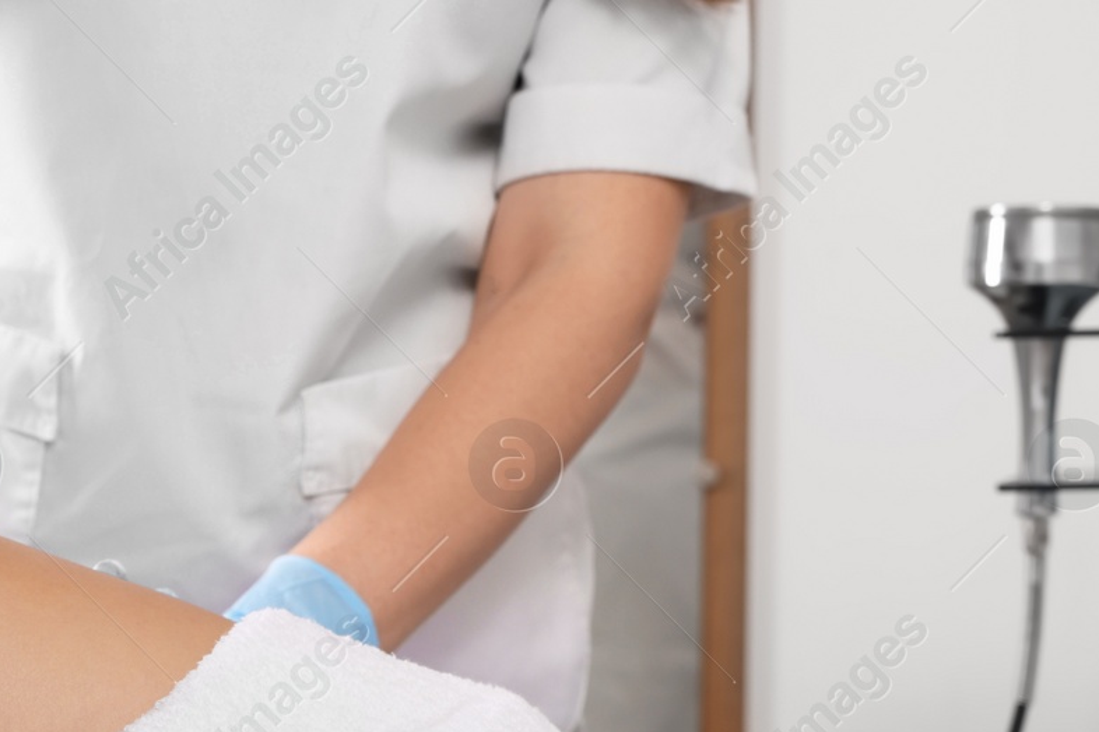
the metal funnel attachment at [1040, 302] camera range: 147.1 centimeters.
